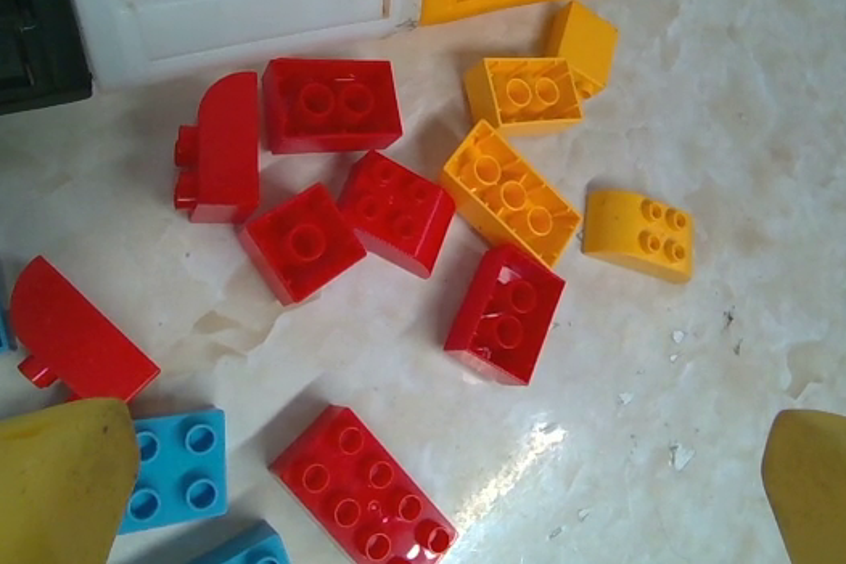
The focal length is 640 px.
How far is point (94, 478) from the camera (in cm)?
8.4
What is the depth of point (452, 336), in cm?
25.5
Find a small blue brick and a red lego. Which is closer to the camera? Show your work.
Small blue brick: at (179, 486), depth ≈ 18.9 cm
Red lego: at (336, 470), depth ≈ 21.3 cm
Comparison: 18.9 < 21.3
Closer to the camera: small blue brick
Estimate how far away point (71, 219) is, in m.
0.21
